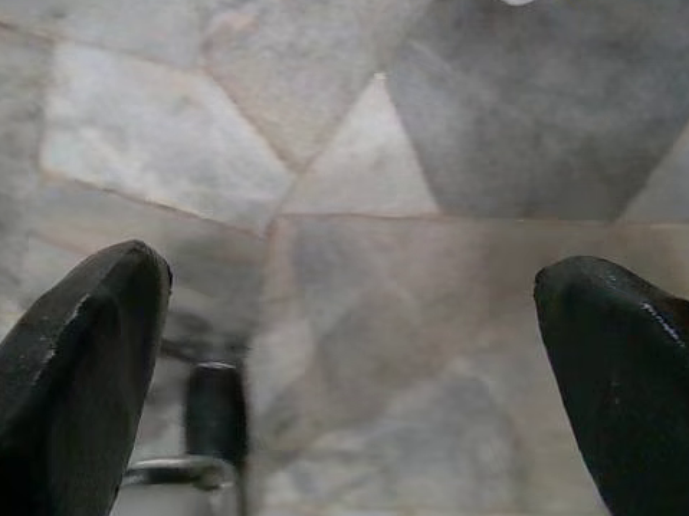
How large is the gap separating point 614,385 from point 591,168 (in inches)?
25.06

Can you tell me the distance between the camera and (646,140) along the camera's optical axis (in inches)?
26.20

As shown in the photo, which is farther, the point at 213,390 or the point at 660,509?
the point at 213,390

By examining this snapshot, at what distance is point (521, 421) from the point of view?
0.67 m

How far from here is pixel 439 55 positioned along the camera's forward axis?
661 mm

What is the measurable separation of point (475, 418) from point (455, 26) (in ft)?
1.44

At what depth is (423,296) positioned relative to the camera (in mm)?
657

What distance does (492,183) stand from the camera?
66.0 centimetres

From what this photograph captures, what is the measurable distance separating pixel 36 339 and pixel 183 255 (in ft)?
1.96

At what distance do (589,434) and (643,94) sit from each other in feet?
2.23

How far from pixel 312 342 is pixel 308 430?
9.8cm

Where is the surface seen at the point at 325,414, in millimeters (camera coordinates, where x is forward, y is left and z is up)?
(651, 22, -175)

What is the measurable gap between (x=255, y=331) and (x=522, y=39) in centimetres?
44.1

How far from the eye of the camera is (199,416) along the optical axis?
60.7 cm

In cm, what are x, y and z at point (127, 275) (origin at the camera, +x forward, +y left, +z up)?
(8.4, 3.2, -0.3)

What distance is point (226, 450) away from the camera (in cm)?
59.1

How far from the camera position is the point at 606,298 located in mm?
86

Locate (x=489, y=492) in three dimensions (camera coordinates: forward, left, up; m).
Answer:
(0.665, -0.162, -0.263)

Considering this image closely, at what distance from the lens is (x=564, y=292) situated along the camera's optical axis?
97 mm

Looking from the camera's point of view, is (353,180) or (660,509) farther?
(353,180)
